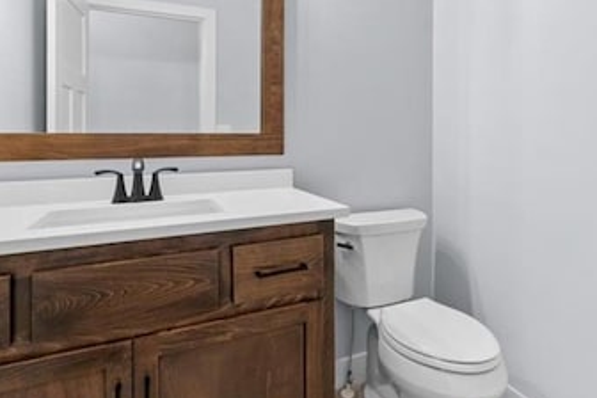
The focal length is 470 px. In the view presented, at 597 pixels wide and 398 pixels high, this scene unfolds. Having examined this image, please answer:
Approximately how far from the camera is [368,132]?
1993 millimetres

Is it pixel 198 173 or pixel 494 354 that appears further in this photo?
pixel 198 173

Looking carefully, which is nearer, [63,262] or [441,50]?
[63,262]

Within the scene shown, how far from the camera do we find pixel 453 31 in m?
1.93

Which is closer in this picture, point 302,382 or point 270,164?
point 302,382

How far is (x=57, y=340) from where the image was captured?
1143 millimetres

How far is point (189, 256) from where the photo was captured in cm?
123

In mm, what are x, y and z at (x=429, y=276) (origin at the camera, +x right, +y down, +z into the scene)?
(625, 356, 2197)

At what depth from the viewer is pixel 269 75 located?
181cm

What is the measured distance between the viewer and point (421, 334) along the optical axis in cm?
152

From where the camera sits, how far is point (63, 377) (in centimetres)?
116

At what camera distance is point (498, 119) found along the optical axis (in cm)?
173

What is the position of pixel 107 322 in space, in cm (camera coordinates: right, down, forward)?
(-42, 27, 118)

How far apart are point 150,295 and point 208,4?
1.08 meters

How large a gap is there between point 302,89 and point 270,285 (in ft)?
2.82

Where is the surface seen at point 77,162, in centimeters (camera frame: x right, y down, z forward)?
(-70, -13, 164)

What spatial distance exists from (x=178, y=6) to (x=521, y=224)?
148 centimetres

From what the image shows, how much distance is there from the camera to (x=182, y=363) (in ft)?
4.14

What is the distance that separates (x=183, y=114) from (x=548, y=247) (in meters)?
1.38

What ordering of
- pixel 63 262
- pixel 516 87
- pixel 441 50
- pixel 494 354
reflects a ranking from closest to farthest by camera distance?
pixel 63 262
pixel 494 354
pixel 516 87
pixel 441 50

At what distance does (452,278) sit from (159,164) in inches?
51.6

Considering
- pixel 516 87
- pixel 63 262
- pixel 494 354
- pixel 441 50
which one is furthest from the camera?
pixel 441 50

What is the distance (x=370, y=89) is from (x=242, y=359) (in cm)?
119
